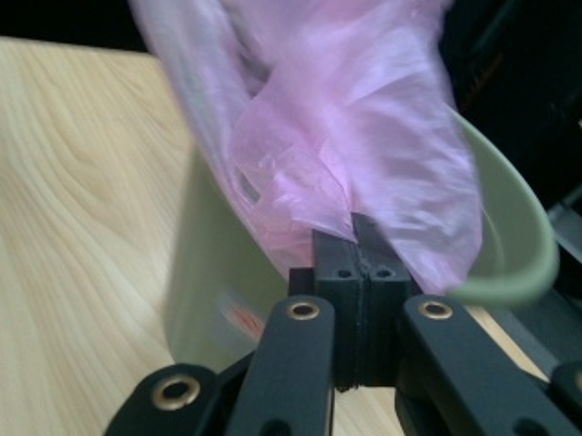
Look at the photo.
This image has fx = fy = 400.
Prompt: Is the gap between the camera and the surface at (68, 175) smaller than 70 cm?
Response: Yes.

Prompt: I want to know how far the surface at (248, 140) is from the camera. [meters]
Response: 0.12

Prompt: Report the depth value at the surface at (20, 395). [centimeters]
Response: 24

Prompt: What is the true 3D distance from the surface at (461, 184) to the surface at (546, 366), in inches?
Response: 68

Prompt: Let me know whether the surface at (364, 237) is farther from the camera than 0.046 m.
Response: Yes.

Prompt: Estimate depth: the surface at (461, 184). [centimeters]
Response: 13

